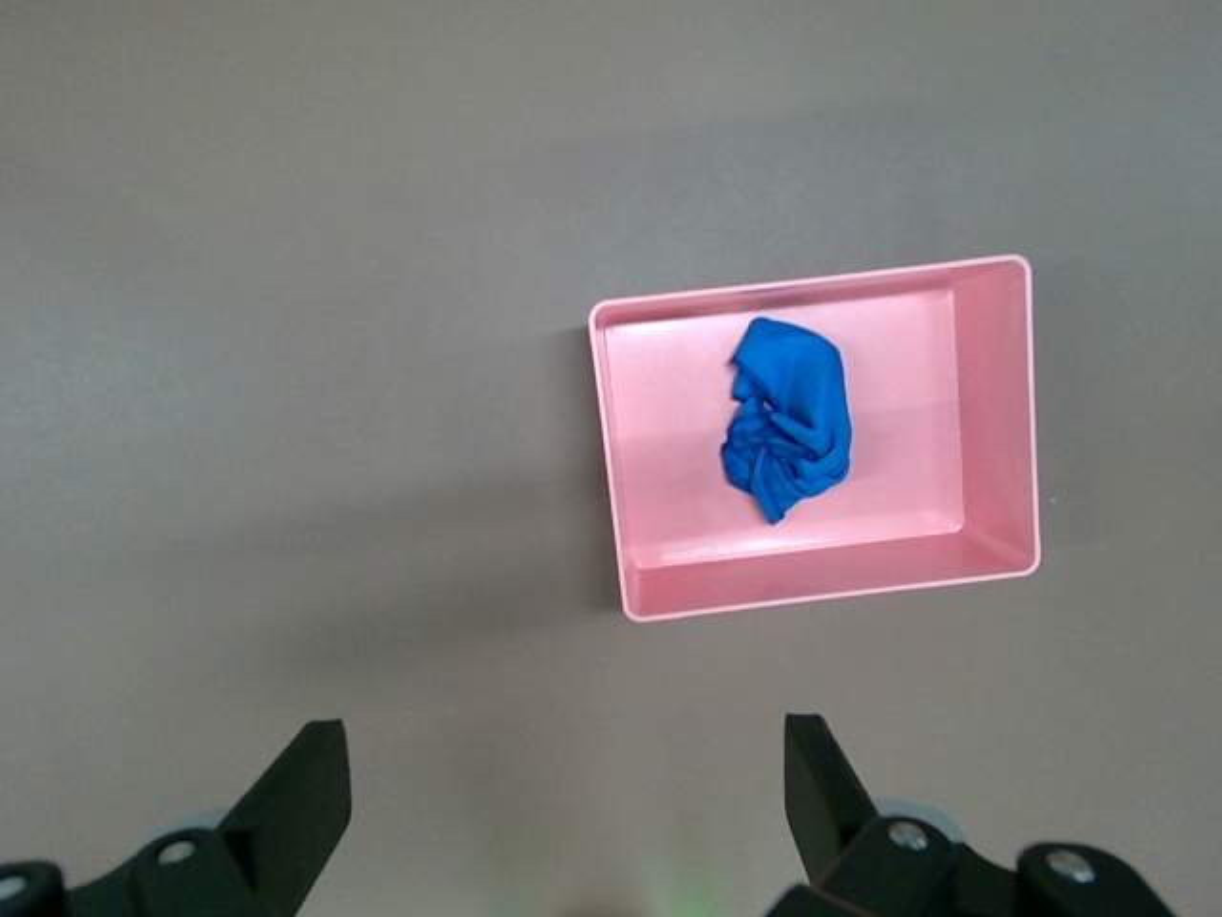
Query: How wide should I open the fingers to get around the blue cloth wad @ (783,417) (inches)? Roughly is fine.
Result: 4 inches
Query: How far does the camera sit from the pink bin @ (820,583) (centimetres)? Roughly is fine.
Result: 59 centimetres
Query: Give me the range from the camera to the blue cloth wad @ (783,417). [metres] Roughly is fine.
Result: 0.60 metres
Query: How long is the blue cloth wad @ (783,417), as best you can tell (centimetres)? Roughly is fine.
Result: 16 centimetres
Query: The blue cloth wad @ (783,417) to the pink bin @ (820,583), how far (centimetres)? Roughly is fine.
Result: 14 centimetres
